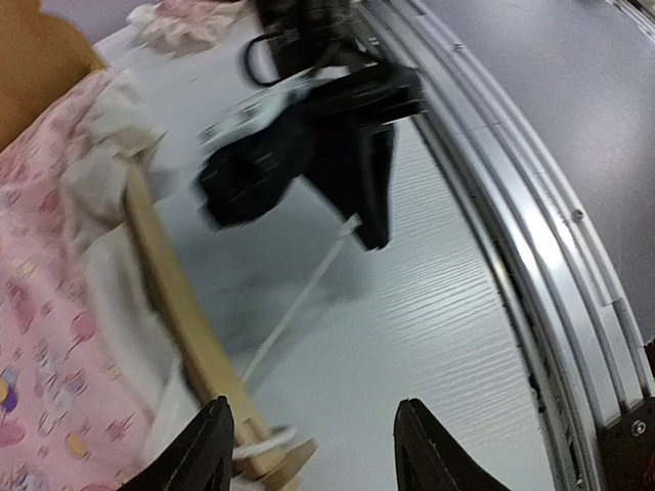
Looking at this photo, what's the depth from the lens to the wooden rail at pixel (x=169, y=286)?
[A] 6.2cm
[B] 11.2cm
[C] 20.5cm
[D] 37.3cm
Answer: C
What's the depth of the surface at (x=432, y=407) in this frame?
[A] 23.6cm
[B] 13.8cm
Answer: A
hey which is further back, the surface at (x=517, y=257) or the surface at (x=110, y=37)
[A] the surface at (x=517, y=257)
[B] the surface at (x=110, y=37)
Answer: B
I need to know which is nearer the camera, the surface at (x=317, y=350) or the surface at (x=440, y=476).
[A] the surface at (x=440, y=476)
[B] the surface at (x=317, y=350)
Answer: A
